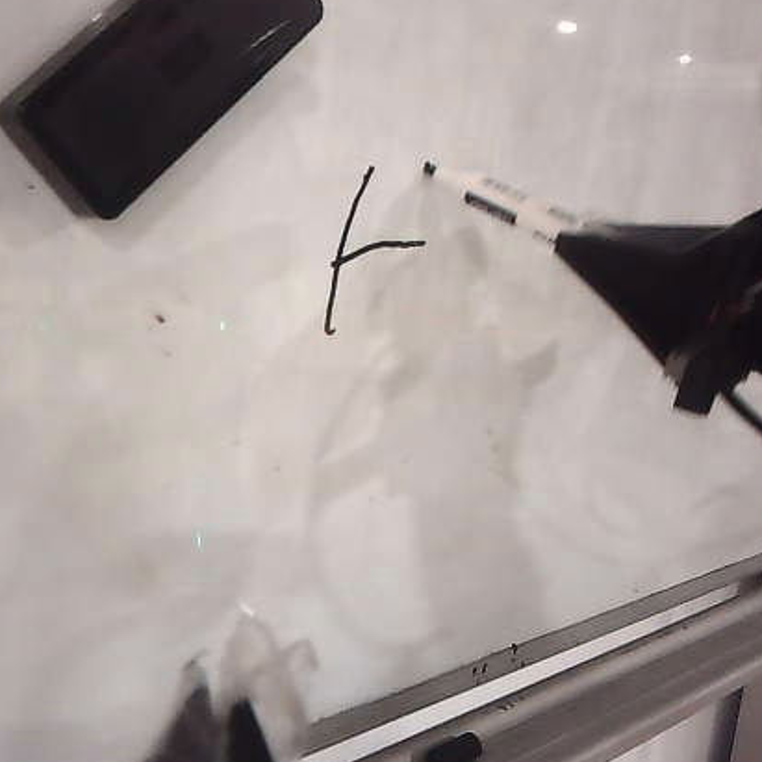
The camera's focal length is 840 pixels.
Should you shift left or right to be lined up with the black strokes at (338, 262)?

right

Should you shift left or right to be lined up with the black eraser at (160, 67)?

left

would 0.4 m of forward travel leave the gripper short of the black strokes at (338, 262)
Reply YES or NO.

NO

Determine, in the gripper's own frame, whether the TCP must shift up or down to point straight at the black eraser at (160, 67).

up

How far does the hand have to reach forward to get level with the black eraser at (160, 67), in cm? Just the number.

24.5

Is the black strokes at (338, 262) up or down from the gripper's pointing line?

down

